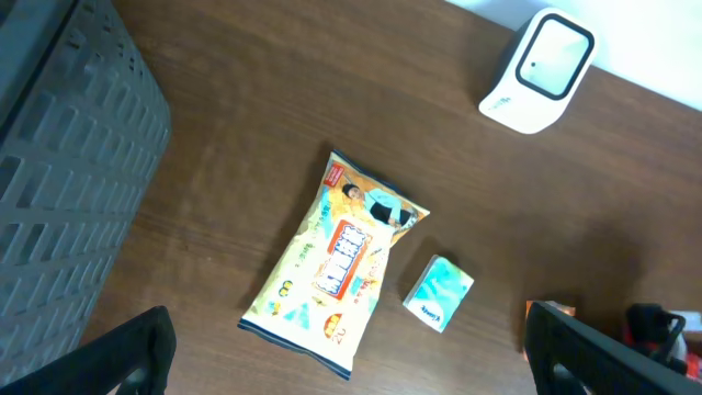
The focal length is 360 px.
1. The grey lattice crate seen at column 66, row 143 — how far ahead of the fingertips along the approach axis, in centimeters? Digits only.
13.7
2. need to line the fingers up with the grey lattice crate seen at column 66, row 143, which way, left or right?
left
